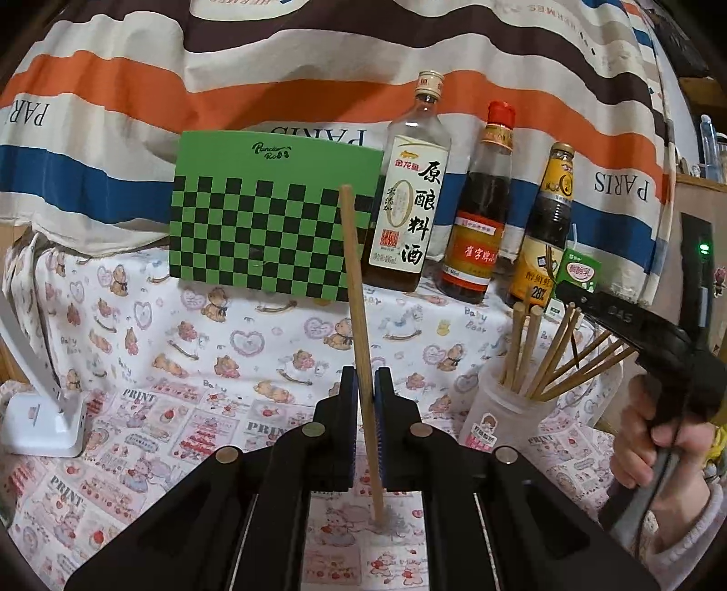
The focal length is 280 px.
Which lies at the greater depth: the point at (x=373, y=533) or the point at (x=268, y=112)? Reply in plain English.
The point at (x=268, y=112), I'd say.
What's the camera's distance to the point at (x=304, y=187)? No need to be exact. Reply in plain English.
20 centimetres from the camera.
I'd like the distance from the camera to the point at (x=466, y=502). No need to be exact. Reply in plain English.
The point at (x=466, y=502) sits about 5 centimetres away.
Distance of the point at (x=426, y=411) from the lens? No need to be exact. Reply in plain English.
Maybe 33 centimetres.
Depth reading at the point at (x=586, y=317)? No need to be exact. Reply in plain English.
Looks like 37 centimetres.
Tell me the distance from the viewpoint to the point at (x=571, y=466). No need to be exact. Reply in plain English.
Close to 24 centimetres.
